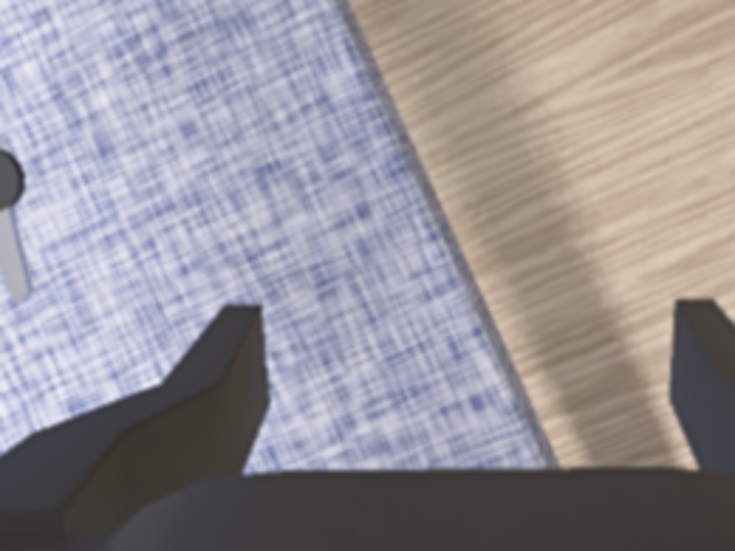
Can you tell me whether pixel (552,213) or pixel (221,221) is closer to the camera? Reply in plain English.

Of pixel (552,213) and pixel (221,221), the one in front from the camera's view is pixel (221,221).

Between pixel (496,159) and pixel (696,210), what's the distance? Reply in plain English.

Pixel (696,210) lies at a distance from pixel (496,159) of about 24.1 cm.

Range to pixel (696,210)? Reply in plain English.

Pixel (696,210) is at a depth of 95.8 cm.

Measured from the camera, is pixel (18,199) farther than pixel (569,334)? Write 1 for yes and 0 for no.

0

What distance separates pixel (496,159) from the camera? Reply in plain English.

The z-distance from the camera to pixel (496,159) is 99.6 cm.

